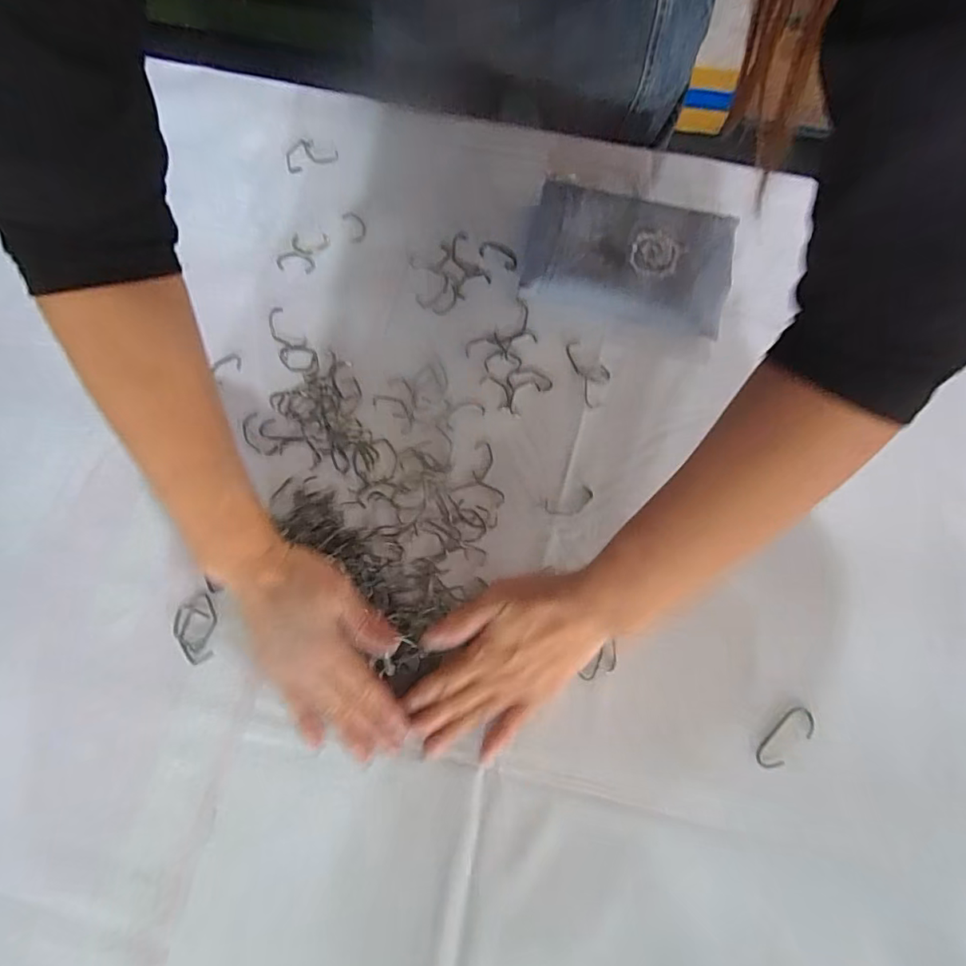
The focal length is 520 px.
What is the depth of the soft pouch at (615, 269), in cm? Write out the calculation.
Endpoints: (524, 237), (730, 283)
True span: about 17.6 cm
Span in the image = sqrt((730 - 524)^2 + (283 - 237)^2) = 211 px
Depth = focal length * true span / span in the image = 520 * 17.6 / 211 = 43.4 cm
